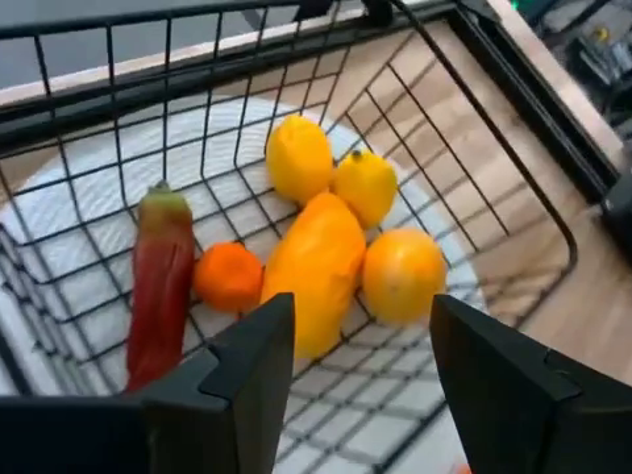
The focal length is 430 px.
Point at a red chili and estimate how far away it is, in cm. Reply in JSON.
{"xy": [161, 285], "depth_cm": 23.2}
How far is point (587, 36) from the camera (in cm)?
226.5
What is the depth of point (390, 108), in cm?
43.9
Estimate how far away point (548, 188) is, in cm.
50.9
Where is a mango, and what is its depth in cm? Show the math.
Location: (317, 269)
Endpoints: (268, 259), (355, 289)
Size in pixels = √((355 - 268)² + (289 - 259)²) = 92 px
Real size ≈ 5.9 cm
Depth = focal length · real size / size in pixels = 430 · 5.9 / 92 = 27.6 cm
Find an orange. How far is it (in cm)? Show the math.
Location: (404, 274)
Endpoints: (403, 228), (403, 324)
Size in pixels = 324 - 228 = 96 px
Real size ≈ 6.3 cm
Depth = focal length · real size / size in pixels = 430 · 6.3 / 96 = 28.2 cm
